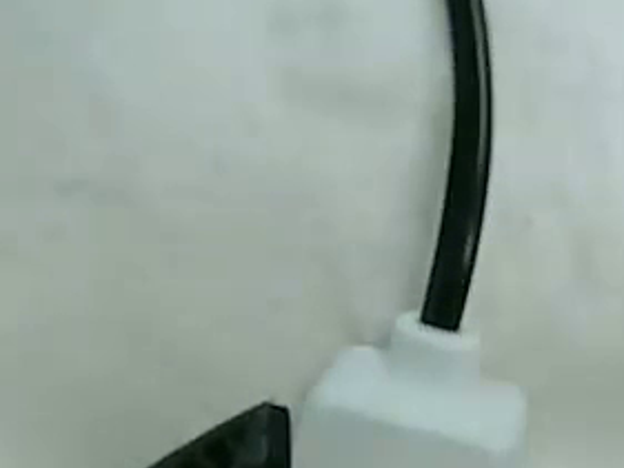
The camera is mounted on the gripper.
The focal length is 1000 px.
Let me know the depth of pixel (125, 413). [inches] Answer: Roughly 6.6 inches.
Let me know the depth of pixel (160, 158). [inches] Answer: Roughly 6.1 inches.
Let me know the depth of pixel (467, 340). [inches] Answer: Roughly 5.6 inches.
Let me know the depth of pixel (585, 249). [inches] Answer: Roughly 5.3 inches.
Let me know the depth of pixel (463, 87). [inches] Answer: Roughly 5.3 inches.
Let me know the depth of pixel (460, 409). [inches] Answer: Roughly 5.6 inches.
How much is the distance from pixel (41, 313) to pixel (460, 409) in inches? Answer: My estimate is 2.9 inches.
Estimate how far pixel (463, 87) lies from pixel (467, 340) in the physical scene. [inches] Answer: Around 1.4 inches.
